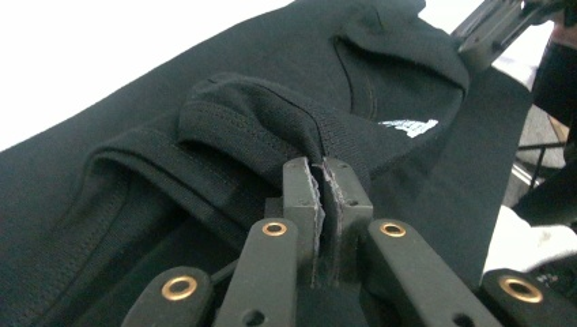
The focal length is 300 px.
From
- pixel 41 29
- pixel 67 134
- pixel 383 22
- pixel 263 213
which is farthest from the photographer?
pixel 383 22

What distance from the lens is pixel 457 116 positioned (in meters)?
0.231

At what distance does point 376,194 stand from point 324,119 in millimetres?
71

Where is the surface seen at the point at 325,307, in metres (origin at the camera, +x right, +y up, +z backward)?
(0.017, -0.066, -0.136)

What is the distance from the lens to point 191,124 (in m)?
0.121

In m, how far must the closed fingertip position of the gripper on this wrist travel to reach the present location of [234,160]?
0.034

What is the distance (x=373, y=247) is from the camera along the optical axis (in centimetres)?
6.8

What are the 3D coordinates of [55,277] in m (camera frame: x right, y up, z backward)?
(-0.092, -0.045, -0.116)

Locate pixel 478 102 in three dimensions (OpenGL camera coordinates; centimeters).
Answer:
(15.9, 5.1, -24.6)

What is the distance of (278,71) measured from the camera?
199 millimetres

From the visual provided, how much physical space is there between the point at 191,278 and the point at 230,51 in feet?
0.554

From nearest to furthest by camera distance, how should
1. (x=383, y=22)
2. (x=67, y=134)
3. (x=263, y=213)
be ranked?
(x=263, y=213) < (x=67, y=134) < (x=383, y=22)

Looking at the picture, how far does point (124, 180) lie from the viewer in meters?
0.123

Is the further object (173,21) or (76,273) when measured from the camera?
(173,21)

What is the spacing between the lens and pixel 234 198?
0.113 m

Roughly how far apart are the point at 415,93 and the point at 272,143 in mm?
120

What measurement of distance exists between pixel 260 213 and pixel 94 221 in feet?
0.249

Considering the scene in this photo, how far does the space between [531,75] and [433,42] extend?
179 millimetres

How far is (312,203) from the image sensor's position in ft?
0.261

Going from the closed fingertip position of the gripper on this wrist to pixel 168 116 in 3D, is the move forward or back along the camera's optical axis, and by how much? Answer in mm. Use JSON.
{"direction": "forward", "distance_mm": 27}

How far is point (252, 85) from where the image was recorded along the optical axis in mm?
132

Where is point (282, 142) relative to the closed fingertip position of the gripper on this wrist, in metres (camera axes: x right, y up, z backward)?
(-0.012, 0.016, -0.009)

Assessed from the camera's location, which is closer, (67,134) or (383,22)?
(67,134)

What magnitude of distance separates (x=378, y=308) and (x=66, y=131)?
16.0 centimetres

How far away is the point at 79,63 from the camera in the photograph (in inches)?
6.57

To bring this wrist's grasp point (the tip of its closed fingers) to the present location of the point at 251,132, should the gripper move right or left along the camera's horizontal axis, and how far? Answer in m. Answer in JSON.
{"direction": "left", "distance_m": 0.025}

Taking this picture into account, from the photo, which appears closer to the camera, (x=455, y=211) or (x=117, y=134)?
(x=117, y=134)
